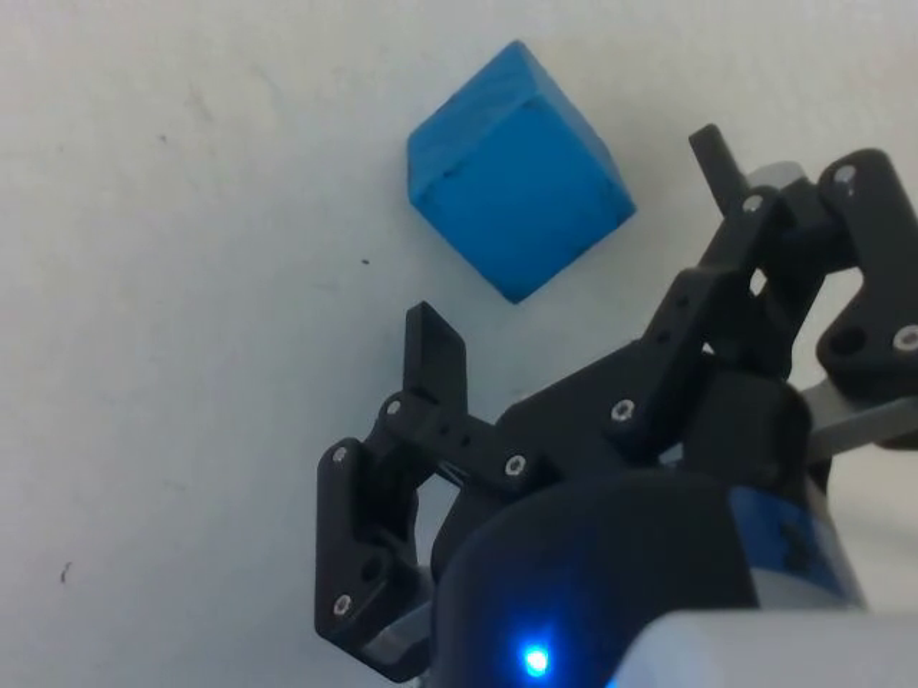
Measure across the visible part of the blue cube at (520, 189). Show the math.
Physical size ≈ 6.6 cm
Edges: (448, 100), (576, 257)
Size in pixels = √((576 - 448)² + (257 - 100)²) = 203 px
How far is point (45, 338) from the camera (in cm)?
33.0
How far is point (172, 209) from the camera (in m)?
0.30
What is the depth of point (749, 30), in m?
0.28
